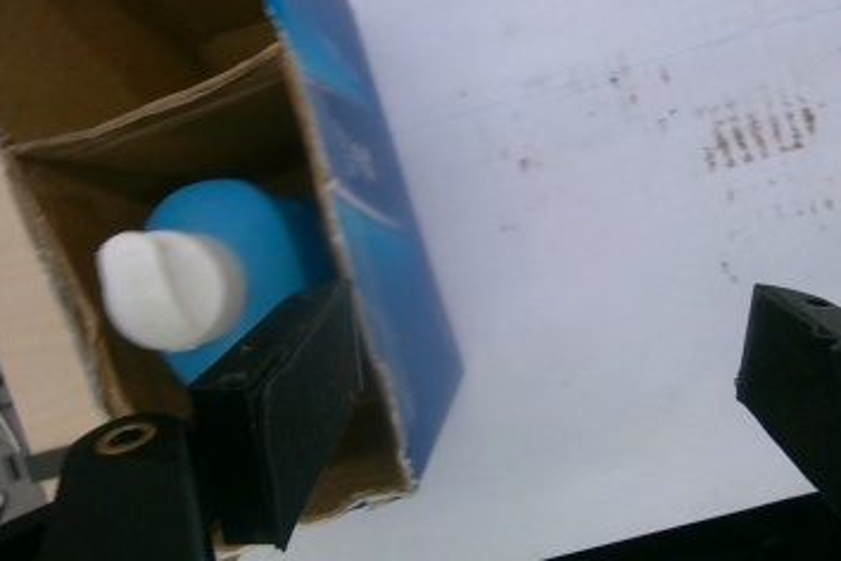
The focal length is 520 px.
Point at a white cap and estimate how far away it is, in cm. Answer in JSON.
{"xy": [169, 272], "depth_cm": 13.3}
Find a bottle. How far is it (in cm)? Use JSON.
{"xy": [229, 250], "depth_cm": 15.3}
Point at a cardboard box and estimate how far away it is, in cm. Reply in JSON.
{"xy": [176, 55], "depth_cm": 28.6}
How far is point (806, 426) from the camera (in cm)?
8.2
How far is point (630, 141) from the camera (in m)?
0.324
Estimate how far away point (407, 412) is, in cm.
17.3
